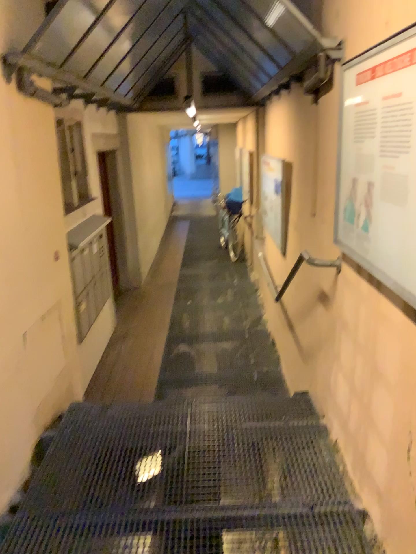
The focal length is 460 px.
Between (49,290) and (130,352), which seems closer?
(49,290)

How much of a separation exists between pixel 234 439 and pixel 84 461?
846mm

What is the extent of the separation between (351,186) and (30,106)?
6.08ft

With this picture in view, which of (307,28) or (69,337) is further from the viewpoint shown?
(69,337)

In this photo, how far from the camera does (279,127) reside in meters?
4.37

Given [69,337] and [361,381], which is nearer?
[361,381]

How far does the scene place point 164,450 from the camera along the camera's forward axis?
8.55ft

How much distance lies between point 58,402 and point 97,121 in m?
3.12

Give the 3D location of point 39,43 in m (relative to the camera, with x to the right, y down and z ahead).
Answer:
(-0.91, -1.24, 2.49)

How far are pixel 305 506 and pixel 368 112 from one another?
181 centimetres

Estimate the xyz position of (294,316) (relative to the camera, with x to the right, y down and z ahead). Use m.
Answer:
(0.74, 0.38, 3.89)

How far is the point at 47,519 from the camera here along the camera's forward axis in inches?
84.1

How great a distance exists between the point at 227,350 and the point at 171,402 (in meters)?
1.80

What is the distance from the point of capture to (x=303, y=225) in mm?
3590

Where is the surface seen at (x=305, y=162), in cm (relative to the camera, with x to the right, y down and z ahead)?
(76, -84, 355)

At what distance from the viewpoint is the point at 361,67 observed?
1.92 m

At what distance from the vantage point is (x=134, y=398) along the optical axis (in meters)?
4.08

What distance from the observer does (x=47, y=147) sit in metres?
2.96

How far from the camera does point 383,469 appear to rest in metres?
1.92

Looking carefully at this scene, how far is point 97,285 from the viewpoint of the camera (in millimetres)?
4496

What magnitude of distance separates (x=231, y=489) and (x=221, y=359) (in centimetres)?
240

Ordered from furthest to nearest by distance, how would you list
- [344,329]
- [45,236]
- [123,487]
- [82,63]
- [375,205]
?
[82,63], [45,236], [344,329], [123,487], [375,205]

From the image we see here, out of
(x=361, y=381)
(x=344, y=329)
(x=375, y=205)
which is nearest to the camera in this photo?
(x=375, y=205)
